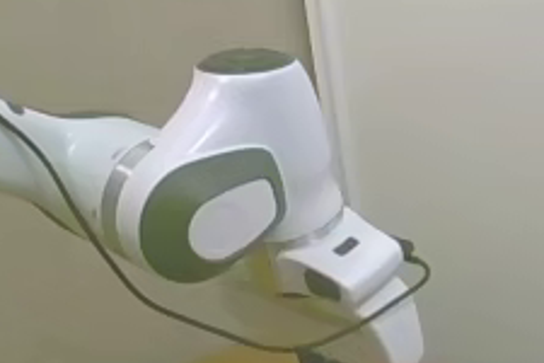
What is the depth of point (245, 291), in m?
0.807
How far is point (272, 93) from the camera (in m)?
0.650
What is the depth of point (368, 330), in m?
0.717
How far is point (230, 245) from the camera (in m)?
0.638
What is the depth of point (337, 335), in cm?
75.2
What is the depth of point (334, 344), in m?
0.761
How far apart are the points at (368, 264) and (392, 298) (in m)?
0.034
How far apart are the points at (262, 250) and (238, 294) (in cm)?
12.0
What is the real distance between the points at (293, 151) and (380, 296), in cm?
12.7
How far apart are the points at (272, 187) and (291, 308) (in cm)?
15.5
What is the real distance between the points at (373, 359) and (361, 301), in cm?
5.9
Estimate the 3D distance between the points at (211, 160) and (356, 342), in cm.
19.7
